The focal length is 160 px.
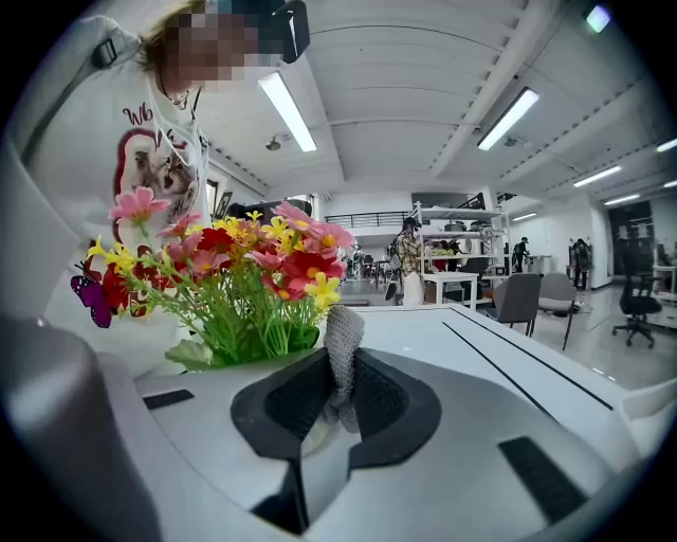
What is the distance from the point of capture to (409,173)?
3.123 m

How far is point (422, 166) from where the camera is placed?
2.871m

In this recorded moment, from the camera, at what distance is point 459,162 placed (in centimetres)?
245.9

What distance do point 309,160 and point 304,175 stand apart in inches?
21.80

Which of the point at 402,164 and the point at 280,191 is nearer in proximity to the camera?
the point at 402,164

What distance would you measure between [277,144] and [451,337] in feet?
8.320

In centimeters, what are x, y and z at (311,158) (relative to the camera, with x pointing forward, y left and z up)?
(260.1, 55.4, 208.4)

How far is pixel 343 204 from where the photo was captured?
220.58 inches

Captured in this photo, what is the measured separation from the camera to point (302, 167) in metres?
2.891

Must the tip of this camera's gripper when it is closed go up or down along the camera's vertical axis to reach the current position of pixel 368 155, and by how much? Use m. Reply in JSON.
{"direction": "up", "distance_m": 2.205}

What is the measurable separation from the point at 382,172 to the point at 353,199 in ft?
7.836

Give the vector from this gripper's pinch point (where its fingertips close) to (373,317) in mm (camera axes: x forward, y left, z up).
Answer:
(321, -97, -77)

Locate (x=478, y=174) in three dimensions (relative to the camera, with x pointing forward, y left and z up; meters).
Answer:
(2.713, -3.218, 2.248)

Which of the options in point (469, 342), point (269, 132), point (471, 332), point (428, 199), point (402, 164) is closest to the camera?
point (469, 342)

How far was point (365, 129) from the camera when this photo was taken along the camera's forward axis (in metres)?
1.940

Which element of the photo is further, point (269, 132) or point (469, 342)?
point (269, 132)

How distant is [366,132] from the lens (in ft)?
6.609

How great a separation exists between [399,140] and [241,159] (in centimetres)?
278.3

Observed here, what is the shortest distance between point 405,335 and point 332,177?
3761mm

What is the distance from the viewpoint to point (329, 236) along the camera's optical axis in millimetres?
97

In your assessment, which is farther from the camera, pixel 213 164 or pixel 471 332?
pixel 213 164

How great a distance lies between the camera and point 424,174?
3.069 meters

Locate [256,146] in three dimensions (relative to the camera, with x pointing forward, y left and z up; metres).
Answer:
(2.061, 1.394, 2.031)

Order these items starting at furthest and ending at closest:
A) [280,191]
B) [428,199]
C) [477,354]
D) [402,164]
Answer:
1. [428,199]
2. [280,191]
3. [402,164]
4. [477,354]

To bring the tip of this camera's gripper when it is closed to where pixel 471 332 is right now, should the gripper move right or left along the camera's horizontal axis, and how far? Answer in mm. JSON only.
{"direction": "right", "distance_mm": 276}

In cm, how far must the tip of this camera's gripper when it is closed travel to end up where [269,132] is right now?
290.8

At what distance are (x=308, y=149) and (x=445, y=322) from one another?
2.494 metres
